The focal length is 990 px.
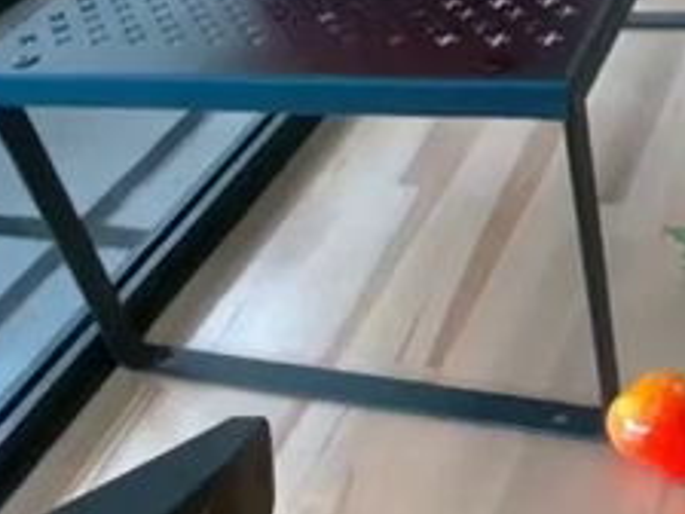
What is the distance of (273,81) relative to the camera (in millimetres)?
300

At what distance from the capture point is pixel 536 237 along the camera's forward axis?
42.9 centimetres

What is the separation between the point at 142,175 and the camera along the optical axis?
7.766 ft

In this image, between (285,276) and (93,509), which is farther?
(285,276)

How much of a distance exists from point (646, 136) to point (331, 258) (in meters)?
0.164

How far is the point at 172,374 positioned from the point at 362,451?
0.100 meters

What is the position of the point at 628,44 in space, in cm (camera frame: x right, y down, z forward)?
(16.0, -11.9, 54.3)

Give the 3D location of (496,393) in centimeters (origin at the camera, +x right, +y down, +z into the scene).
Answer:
(5.7, 5.0, 35.9)

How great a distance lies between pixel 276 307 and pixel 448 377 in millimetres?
94

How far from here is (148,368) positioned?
0.427 metres

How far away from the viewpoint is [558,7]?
289 mm

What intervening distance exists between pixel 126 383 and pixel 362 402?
4.19 inches

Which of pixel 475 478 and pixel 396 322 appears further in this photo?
pixel 396 322

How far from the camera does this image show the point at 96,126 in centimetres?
262.5

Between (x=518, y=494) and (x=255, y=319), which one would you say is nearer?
(x=518, y=494)

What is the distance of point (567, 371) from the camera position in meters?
0.359

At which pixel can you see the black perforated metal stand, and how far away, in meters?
[429,7], 0.311 meters

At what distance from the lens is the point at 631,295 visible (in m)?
0.383
